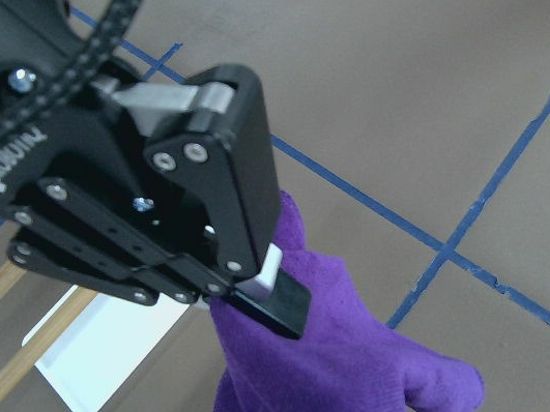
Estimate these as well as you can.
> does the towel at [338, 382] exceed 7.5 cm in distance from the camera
Yep
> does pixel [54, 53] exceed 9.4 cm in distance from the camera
Yep
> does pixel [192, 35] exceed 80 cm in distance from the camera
Nope
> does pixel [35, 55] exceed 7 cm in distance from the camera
Yep
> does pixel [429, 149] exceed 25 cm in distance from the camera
Yep
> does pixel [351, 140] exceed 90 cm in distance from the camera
Nope
